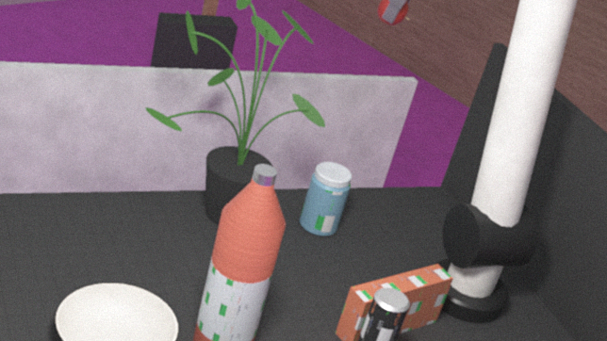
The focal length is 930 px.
Q1. What distance separates the bottle at (x=240, y=271) from the bowl at (x=116, y=325)? Answer in feet. Tell me briefly.
A1. It comes to 0.8 feet.

Q2. What distance separates the can at (x=380, y=331) from pixel (x=99, y=291)? Answer in feet. Tell me briefly.
A2. It comes to 1.4 feet.

Q3. What distance separates pixel (x=391, y=198) from pixel (x=421, y=251)? Answer in feet. Tell me briefly.
A3. It comes to 0.6 feet.

Q4. What distance separates pixel (x=311, y=215) from pixel (x=145, y=291)? Answer in feet. Tell me briefly.
A4. It comes to 1.3 feet.

